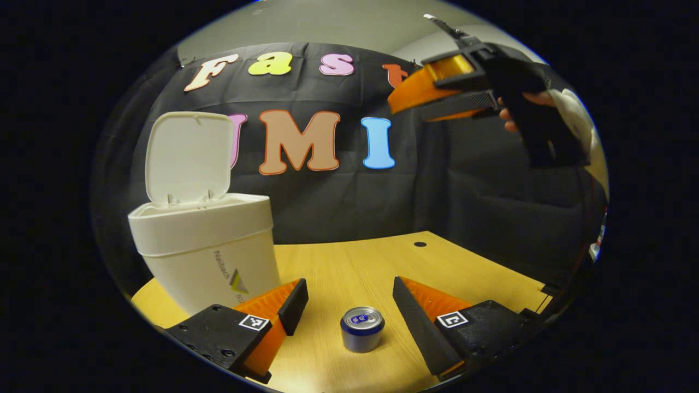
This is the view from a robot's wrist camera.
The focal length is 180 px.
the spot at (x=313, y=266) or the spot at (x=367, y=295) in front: the spot at (x=367, y=295)
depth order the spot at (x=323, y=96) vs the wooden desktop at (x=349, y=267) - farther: the spot at (x=323, y=96)
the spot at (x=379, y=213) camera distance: 75.9 centimetres
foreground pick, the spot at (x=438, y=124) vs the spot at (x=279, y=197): the spot at (x=279, y=197)
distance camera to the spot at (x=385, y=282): 39.6 centimetres
